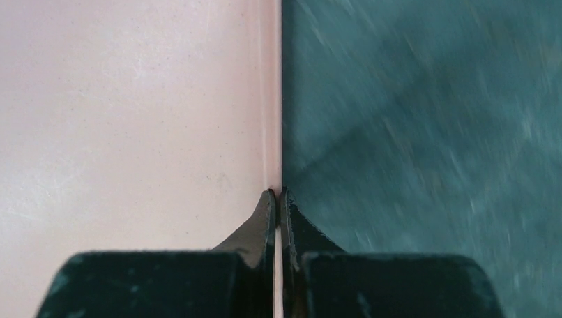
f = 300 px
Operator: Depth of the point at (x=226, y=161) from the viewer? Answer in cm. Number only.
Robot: 14.9
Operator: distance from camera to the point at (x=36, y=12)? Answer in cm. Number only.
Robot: 12.8
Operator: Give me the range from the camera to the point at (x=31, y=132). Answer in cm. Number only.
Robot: 14.7
